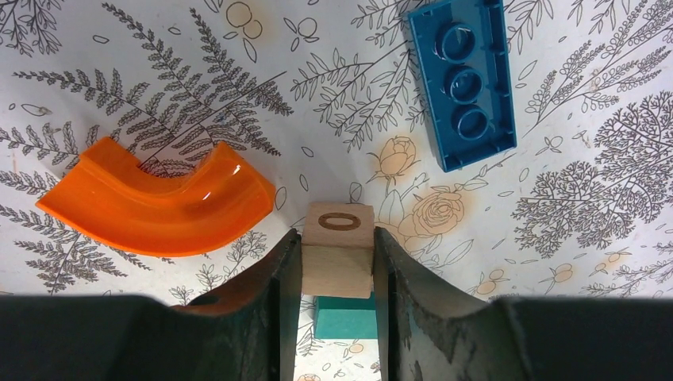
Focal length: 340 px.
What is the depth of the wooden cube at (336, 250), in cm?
15.0
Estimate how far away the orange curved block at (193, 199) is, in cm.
13.3
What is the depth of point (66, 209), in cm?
13.4
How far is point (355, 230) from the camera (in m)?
0.144
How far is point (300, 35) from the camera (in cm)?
12.5
